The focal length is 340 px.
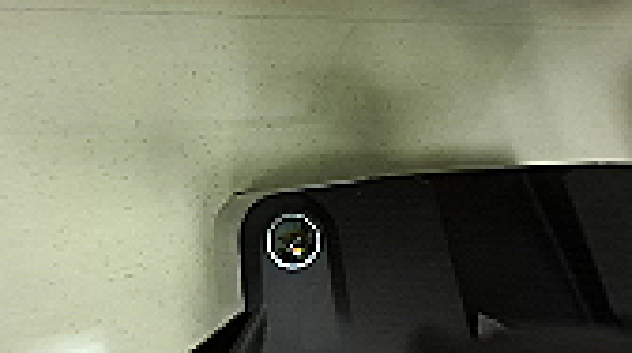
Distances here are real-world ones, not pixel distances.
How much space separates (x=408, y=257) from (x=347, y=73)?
47.1 cm

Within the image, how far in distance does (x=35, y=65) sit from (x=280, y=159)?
45.0 centimetres

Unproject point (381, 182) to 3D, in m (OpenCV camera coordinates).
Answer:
(0.074, 0.006, 0.387)

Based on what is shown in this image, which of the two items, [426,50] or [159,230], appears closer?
[159,230]

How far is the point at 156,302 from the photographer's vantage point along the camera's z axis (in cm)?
56.5

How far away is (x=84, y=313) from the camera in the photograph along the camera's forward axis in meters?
0.544

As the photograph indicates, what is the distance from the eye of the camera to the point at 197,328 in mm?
570

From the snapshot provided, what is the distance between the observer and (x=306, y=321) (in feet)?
1.066

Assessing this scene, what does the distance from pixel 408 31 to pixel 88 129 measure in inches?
26.71

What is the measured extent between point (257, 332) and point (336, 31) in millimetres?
717

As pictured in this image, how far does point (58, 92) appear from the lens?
590mm

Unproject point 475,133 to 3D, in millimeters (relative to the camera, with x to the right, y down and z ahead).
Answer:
(362, -99, 775)

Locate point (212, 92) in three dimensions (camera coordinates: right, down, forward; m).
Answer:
(-0.196, -0.161, 0.648)

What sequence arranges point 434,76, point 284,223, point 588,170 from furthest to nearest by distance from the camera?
1. point 434,76
2. point 588,170
3. point 284,223

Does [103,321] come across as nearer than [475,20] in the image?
Yes

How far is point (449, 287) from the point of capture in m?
0.367

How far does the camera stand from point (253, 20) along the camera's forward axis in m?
0.694

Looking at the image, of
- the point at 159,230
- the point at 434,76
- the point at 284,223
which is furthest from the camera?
the point at 434,76

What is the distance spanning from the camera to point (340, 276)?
0.346 m

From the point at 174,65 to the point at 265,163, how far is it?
25.0cm

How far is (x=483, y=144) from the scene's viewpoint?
774mm

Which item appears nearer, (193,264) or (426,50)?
(193,264)

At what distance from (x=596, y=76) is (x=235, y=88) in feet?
3.030
